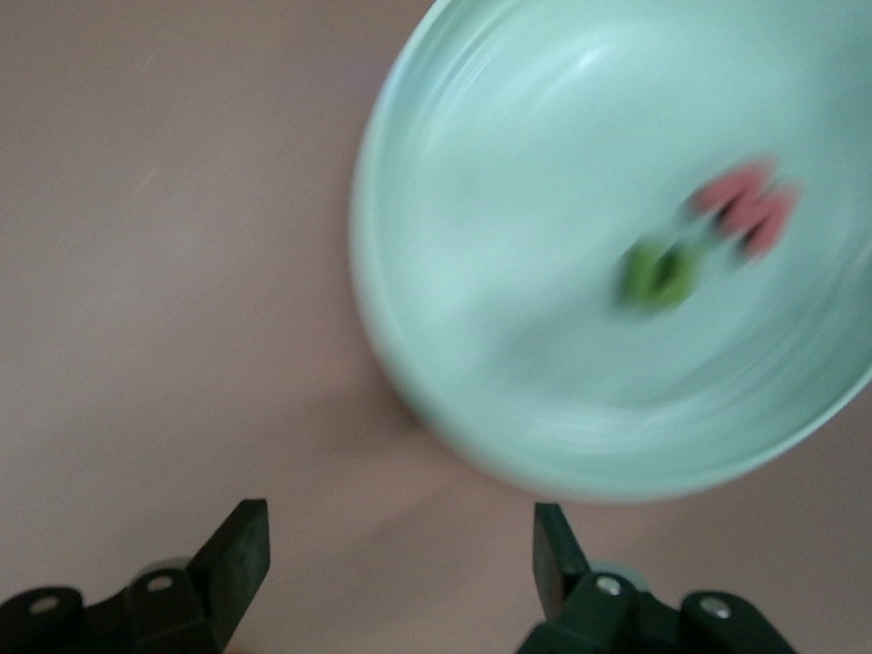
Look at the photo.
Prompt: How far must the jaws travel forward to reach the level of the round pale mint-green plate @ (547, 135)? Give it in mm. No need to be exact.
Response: 34

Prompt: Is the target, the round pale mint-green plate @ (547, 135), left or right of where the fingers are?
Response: right

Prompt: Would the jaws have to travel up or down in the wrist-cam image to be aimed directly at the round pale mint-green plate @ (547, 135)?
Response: up

